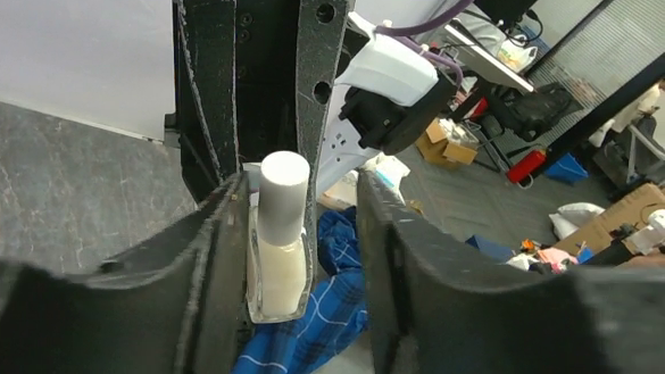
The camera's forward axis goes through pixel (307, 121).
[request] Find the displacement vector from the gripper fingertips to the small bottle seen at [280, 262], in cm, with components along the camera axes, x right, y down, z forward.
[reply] (-0.8, 3.0, 0.5)
